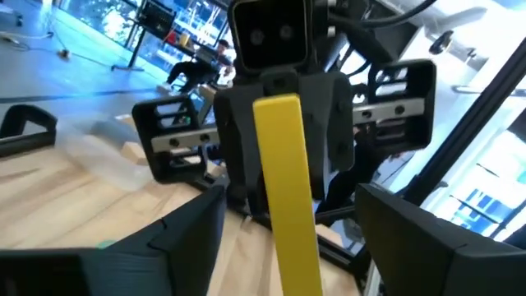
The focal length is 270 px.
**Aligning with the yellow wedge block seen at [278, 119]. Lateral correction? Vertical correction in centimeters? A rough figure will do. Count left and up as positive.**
(+1, +4)

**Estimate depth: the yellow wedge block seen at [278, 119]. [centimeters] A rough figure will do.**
9

